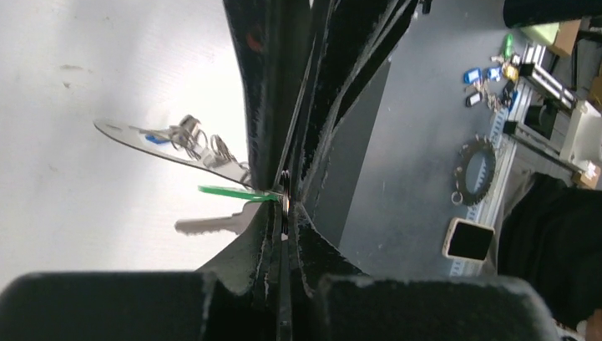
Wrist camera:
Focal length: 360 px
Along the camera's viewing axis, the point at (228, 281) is 2.8 inches out.
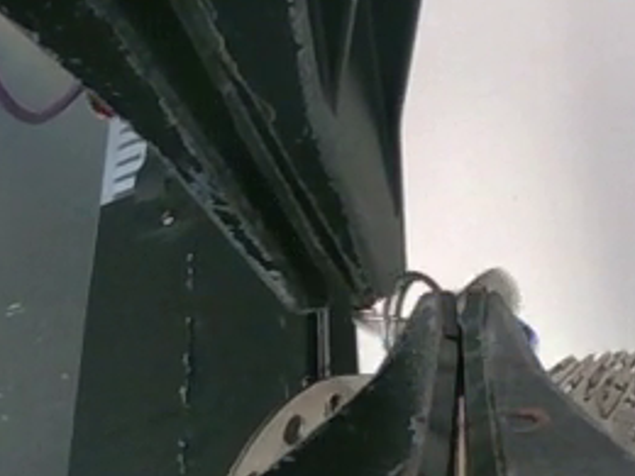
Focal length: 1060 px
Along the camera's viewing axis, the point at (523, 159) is 18.2 inches out.
